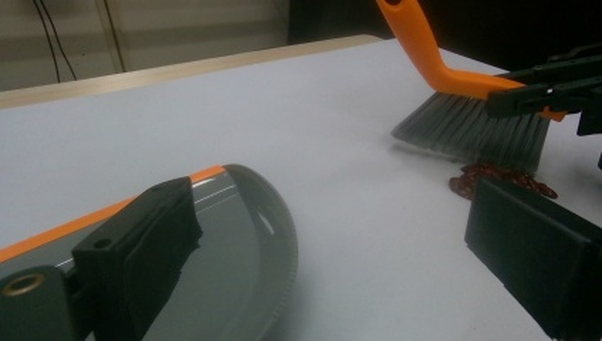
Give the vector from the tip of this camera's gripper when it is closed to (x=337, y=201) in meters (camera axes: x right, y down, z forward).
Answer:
(0.019, 0.016, 0.131)

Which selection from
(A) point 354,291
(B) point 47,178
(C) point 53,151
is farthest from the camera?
(C) point 53,151

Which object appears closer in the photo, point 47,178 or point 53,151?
point 47,178

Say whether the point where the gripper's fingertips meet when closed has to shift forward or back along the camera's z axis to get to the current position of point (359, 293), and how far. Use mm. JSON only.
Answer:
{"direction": "forward", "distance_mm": 71}

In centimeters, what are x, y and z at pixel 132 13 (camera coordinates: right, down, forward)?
(-69.1, -64.5, 125.3)

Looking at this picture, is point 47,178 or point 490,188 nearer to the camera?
point 490,188

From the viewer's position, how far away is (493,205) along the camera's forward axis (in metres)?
0.079

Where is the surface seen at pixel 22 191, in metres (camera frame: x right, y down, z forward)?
(-0.201, 0.015, 0.220)

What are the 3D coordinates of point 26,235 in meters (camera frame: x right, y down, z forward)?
(-0.173, 0.040, 0.192)

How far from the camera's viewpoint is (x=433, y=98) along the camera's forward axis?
1.288 feet

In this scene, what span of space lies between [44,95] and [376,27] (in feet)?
3.763

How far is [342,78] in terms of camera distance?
0.446 metres

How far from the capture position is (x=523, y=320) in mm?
181

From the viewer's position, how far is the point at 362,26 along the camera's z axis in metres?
1.282

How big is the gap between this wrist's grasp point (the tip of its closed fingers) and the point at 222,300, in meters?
0.101

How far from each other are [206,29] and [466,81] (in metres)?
1.492

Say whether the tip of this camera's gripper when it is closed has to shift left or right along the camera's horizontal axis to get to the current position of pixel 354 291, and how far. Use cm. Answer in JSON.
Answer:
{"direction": "right", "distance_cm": 2.2}

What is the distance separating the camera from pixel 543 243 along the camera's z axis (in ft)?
0.213

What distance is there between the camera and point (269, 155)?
28.3 centimetres

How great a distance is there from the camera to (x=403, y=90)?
0.435 metres

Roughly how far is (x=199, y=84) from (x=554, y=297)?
1.281 feet

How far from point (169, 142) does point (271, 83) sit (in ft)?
0.573

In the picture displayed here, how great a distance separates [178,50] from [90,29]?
1.180 ft

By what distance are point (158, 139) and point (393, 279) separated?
232mm

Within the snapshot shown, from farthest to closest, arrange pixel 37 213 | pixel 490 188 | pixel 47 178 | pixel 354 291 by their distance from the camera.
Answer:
pixel 47 178, pixel 37 213, pixel 354 291, pixel 490 188

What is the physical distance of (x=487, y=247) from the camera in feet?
0.268
